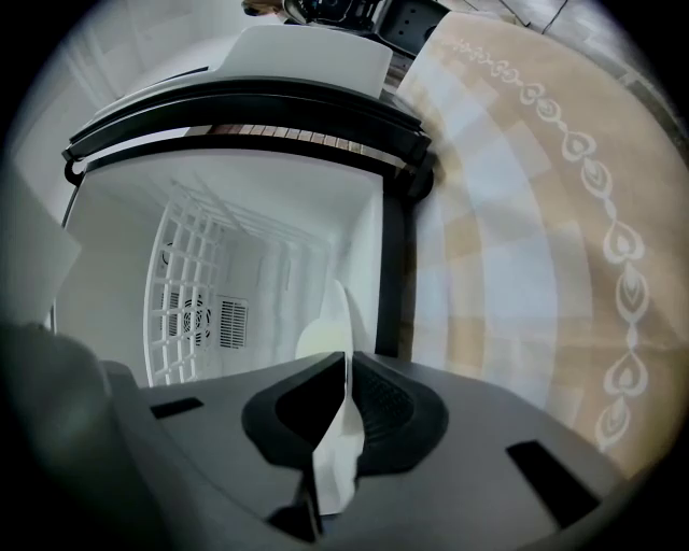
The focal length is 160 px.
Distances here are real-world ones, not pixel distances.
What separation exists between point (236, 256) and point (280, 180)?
0.210 metres

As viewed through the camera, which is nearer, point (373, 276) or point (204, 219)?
point (373, 276)

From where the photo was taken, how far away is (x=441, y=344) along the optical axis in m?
0.118

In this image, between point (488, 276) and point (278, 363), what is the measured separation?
340 millimetres

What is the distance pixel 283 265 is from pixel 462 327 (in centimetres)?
29.2

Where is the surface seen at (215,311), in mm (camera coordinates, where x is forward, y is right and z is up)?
(251, -245, -69)

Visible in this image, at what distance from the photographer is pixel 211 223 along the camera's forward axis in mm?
205

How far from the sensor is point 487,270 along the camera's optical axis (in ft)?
0.303

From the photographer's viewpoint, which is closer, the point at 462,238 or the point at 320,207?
the point at 462,238

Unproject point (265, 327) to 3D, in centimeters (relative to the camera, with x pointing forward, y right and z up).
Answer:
(27.9, -15.4, -10.0)

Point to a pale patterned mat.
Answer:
[538,214]

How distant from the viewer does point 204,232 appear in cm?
19.2

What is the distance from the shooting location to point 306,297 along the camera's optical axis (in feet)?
0.997

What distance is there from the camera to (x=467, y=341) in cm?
9.9

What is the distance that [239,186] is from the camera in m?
0.141

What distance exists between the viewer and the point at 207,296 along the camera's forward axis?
23.4 centimetres

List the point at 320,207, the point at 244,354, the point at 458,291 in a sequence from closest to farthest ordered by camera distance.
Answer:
the point at 458,291 → the point at 320,207 → the point at 244,354

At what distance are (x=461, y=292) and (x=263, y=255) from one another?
1.022 ft
